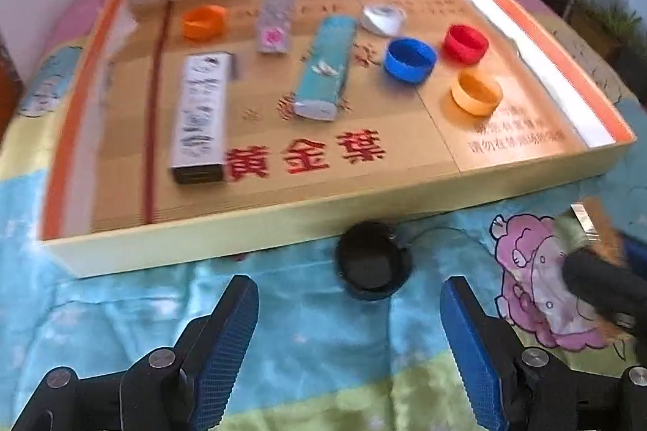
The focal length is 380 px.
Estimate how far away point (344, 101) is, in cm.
20.1
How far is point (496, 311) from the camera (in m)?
0.146
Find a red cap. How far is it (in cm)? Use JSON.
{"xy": [466, 43], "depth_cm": 24.5}
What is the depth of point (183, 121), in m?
0.163
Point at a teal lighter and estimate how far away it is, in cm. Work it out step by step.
Pixel: (326, 68)
Endpoints: (306, 61), (347, 72)
Span in the image = √((347 - 306)² + (72 - 61)²) = 42 px
True span ≈ 2.3 cm
Distance from the camera = focal length · true span / span in the image = 380 · 2.3 / 42 = 20.8 cm
